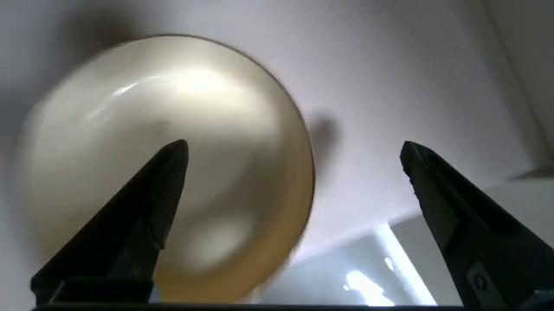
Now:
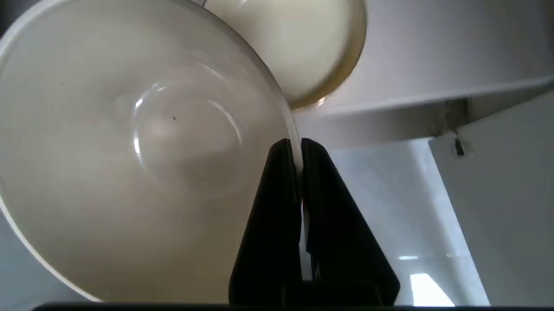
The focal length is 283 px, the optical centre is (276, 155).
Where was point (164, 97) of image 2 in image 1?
out of view
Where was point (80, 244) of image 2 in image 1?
out of view
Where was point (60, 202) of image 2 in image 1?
out of view
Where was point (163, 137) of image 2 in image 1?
out of view
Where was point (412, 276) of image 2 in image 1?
out of view
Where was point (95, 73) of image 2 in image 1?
out of view
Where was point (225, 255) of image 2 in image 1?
out of view
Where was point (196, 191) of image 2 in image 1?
out of view
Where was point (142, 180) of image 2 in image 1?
out of view
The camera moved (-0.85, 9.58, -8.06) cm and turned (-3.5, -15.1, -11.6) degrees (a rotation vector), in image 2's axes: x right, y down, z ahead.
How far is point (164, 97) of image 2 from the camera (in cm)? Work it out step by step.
In image 1: out of view, so can't triangulate
Depth ~ 18.6 cm
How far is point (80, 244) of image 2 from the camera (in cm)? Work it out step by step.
In image 1: out of view, so can't triangulate
Depth ~ 16.8 cm
